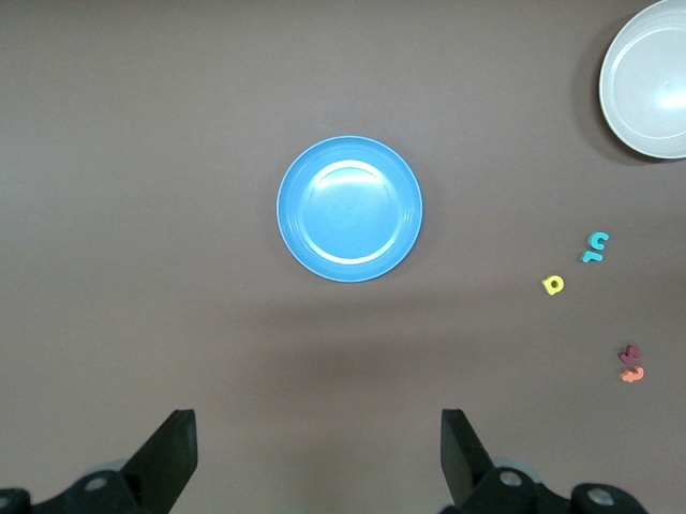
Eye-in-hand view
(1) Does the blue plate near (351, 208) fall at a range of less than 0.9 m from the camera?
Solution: Yep
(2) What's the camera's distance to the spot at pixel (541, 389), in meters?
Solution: 0.613 m
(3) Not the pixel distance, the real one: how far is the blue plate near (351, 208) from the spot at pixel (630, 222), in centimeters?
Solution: 39.2 cm
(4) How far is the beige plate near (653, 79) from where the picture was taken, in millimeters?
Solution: 547 mm
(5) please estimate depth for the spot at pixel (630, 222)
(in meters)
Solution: 0.576 m
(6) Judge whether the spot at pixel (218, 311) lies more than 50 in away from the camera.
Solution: Nope
